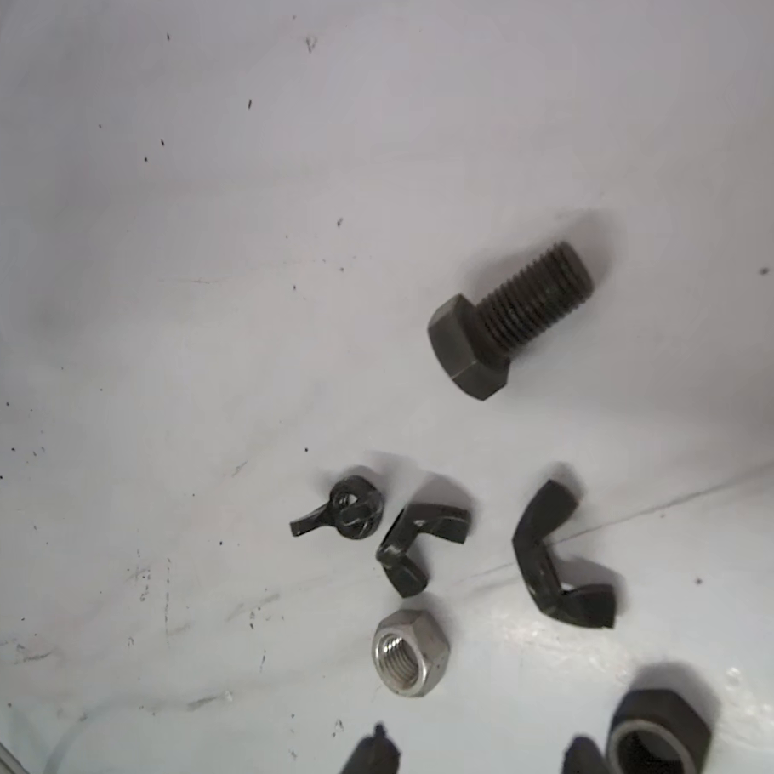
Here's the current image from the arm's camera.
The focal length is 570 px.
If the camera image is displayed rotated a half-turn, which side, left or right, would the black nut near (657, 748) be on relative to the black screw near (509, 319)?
left

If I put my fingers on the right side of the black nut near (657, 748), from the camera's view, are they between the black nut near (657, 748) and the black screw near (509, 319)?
no

